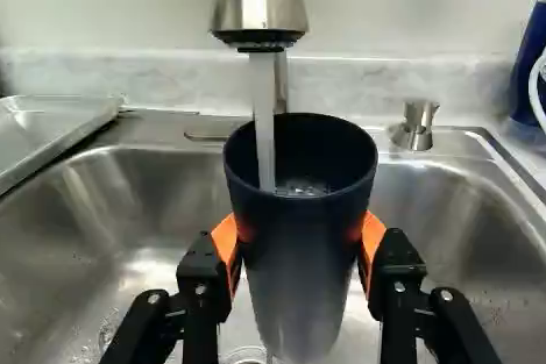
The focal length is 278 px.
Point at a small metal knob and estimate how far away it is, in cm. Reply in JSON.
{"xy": [416, 125], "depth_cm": 35.8}
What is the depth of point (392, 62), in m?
0.407
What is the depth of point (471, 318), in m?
0.109
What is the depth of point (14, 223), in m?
0.296
